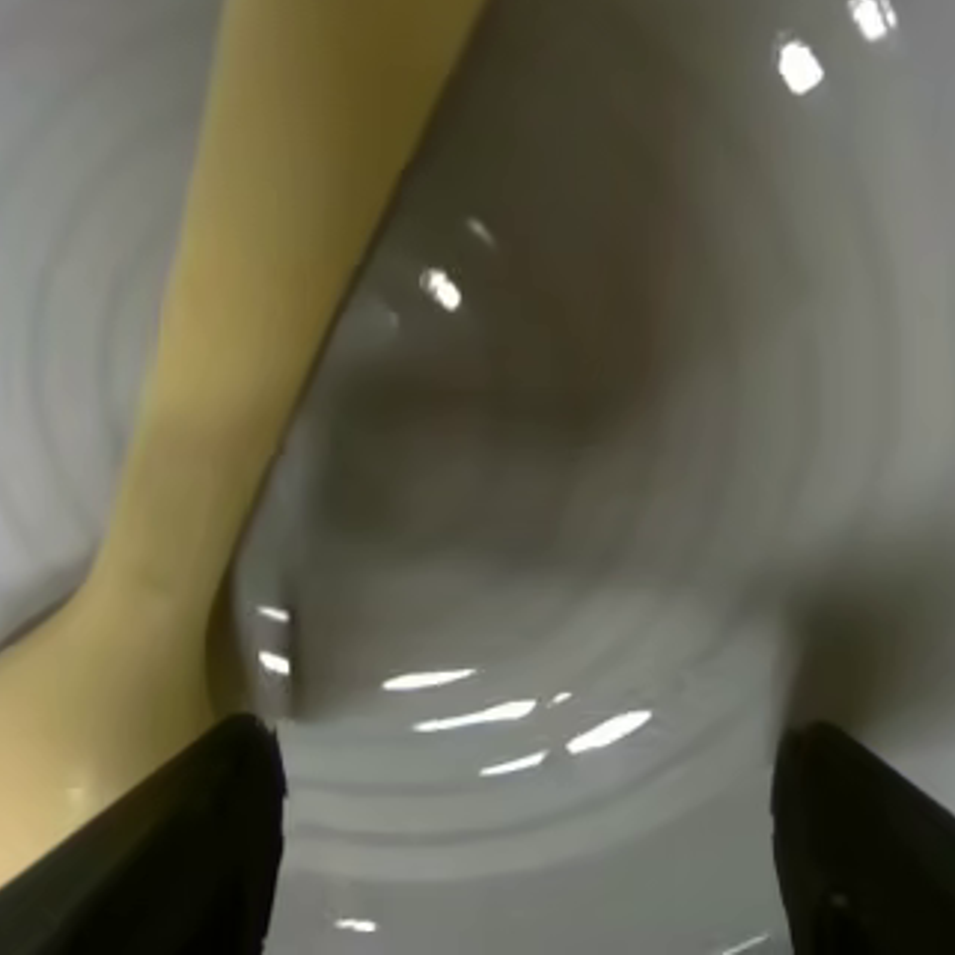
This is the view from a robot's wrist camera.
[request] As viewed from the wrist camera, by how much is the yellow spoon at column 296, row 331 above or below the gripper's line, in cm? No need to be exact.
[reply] up: 4 centimetres
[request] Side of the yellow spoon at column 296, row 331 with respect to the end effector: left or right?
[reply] left
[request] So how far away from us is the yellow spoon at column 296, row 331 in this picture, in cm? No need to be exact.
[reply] 9 centimetres
